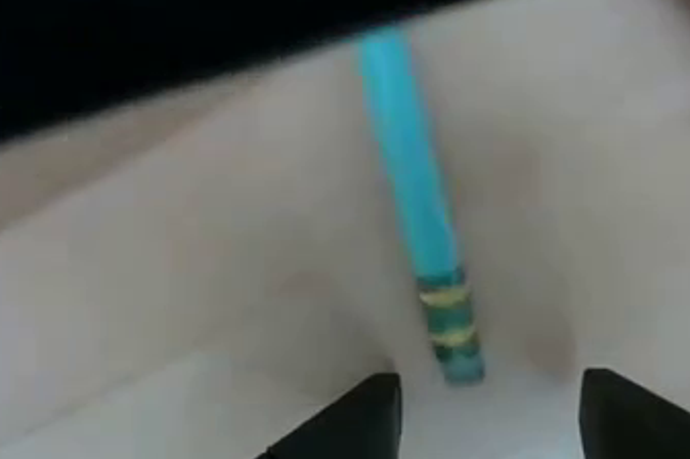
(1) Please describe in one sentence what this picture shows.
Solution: A slender teal pen-like object with dark green and yellow bands near its lower end is seen against a pale, blurry surface, with two black gripper fingers at the bottom edge and a black area at the upper left.
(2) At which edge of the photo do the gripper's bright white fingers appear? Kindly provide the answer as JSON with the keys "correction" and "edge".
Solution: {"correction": "The gripper's fingers are black, not bright white.", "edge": "bottom"}
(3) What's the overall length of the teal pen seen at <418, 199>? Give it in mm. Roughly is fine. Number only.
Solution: 55
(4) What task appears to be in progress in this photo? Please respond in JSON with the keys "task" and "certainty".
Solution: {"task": "The gripper appears to be approaching, or to have just released, a slender teal pen-like object on a pale surface.", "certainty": "The single image does not show whether the object is about to be picked up or has just been put down."}
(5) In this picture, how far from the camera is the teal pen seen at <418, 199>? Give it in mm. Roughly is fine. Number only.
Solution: 96
